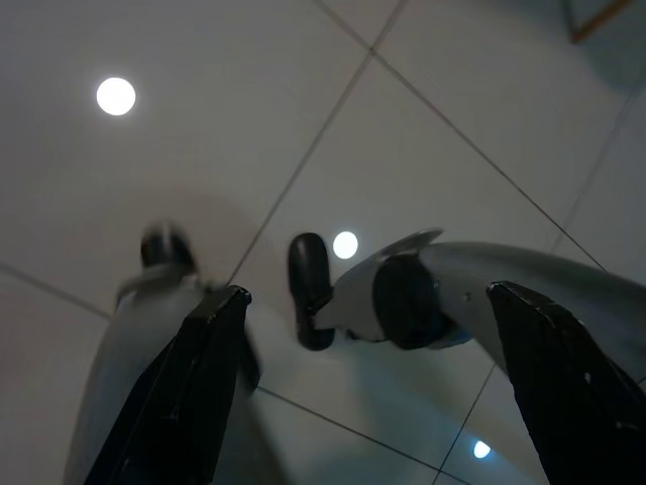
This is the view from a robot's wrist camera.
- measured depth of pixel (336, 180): 67 cm
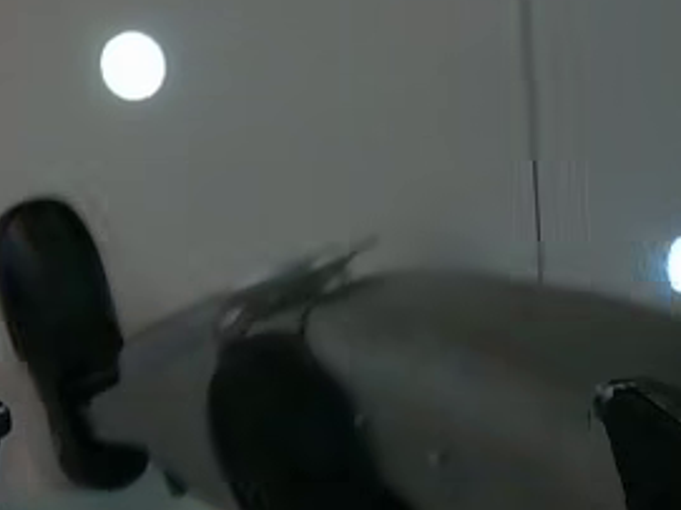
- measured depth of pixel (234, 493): 38 cm
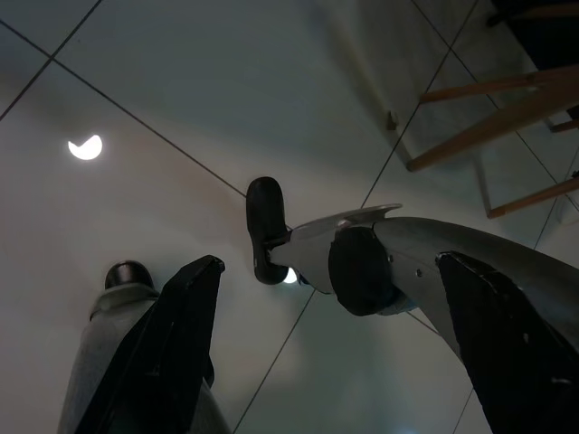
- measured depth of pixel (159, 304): 8 cm
